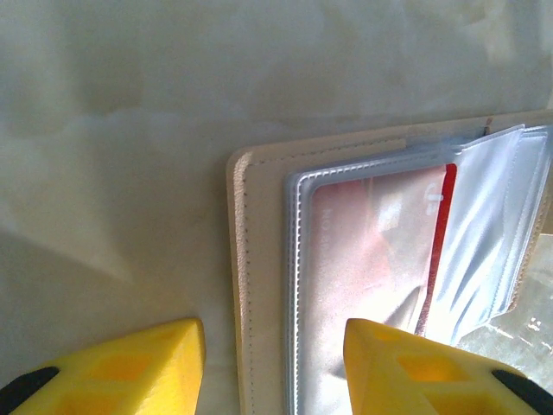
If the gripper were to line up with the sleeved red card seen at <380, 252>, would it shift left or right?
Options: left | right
right
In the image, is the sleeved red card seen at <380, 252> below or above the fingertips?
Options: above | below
above
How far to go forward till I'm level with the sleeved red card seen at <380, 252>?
1.3 centimetres
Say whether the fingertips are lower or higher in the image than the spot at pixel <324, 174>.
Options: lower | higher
lower
